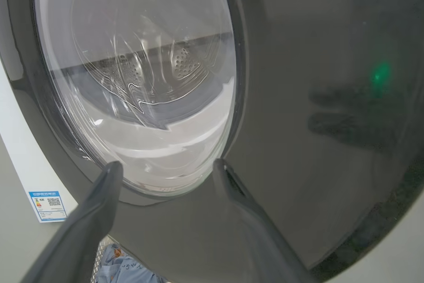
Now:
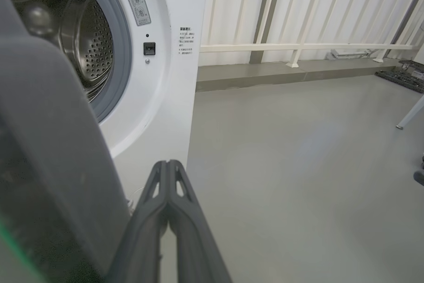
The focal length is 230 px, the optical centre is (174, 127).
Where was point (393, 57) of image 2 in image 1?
out of view
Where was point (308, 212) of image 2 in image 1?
[396, 243]
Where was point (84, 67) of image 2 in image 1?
[175, 66]
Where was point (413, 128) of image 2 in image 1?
out of view
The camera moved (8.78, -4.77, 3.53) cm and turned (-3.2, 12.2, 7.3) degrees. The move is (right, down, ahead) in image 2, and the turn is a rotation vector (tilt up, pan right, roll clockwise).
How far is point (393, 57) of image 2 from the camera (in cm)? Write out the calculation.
Same point in image 1: out of view, so can't triangulate
Depth by eye ≈ 203.7 cm
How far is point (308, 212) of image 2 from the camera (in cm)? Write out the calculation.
Same point in image 1: (396, 243)
Lens distortion: too large to triangulate
Depth by eye ≈ 67.8 cm
